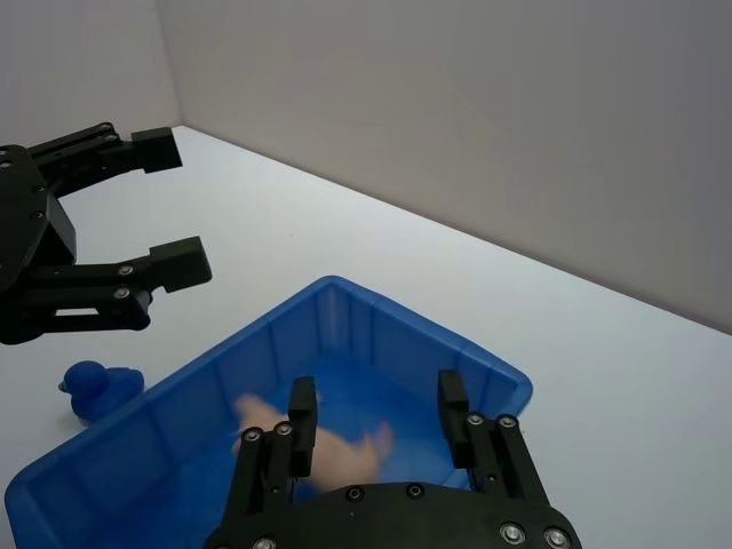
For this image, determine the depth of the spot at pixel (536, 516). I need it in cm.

10.2 centimetres.

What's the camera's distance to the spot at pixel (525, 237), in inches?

20.6 inches.

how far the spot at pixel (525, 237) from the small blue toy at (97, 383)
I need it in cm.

44.4 centimetres.

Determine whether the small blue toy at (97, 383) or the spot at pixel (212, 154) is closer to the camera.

The small blue toy at (97, 383).

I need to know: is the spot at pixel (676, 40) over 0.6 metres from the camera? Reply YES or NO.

NO.

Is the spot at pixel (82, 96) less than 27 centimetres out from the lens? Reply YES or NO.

NO.

